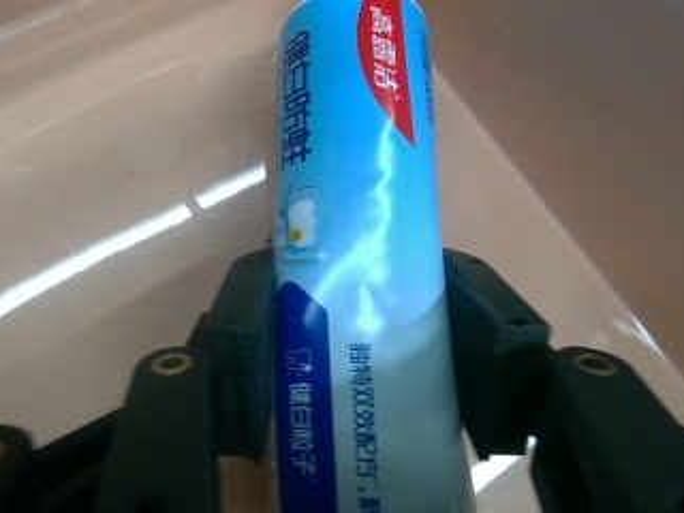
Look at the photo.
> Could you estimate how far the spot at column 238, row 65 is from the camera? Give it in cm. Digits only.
13.7
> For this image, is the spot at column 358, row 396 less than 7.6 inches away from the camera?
yes
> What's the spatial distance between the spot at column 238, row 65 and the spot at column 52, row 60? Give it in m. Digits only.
0.052
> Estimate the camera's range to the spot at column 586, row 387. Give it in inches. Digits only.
2.6
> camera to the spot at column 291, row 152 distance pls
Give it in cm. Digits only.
9.3
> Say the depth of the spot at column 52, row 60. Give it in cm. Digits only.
12.6
